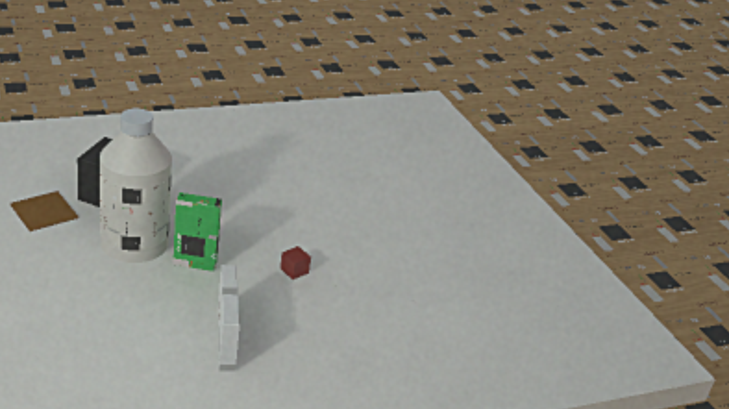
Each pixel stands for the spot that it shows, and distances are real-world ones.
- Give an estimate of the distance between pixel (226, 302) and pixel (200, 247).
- About 11.7cm
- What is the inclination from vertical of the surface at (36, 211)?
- About 90°
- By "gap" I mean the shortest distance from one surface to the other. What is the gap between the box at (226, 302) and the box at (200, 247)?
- About 5.7cm
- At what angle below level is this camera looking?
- About 33°
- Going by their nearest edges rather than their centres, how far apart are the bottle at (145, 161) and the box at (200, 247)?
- About 1.3cm
